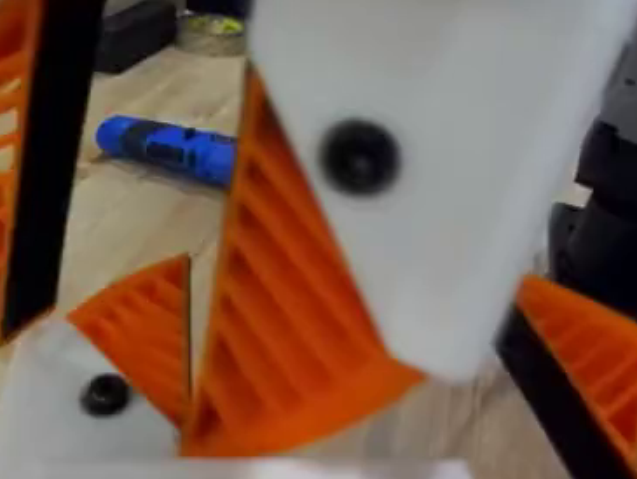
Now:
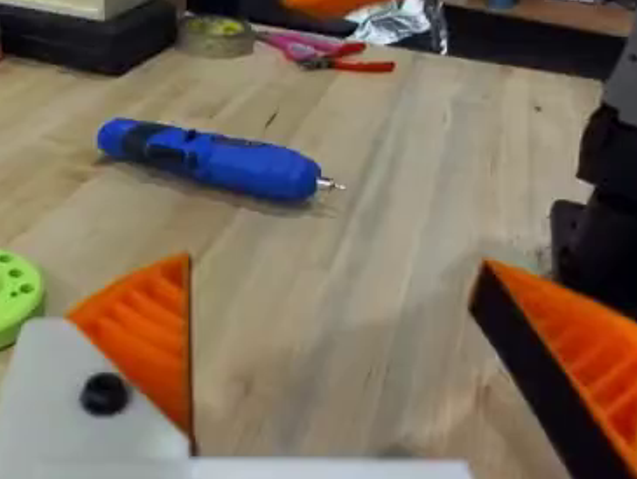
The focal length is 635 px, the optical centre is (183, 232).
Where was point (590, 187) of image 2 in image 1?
[587, 192]
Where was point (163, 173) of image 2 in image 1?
[161, 172]
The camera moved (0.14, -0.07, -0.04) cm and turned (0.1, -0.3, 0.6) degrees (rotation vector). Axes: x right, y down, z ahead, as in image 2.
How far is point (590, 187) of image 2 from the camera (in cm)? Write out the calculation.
Same point in image 1: (587, 192)
Lens distortion: small
Corrected for the turn = (587, 192) rotated by (-0.1, 0.3, -0.6) degrees = (591, 189)
Disparity in y = 189 - 187 = 2 px, too small to triangulate
Depth by eye: about 59.6 cm
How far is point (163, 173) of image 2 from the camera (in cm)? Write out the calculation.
Same point in image 1: (161, 172)
Lens distortion: small
Corrected for the turn = (161, 172) rotated by (-0.1, 0.3, -0.6) degrees = (164, 173)
Disparity in x = 164 - 163 = 1 px, too small to triangulate
Depth by eye: about 58.6 cm
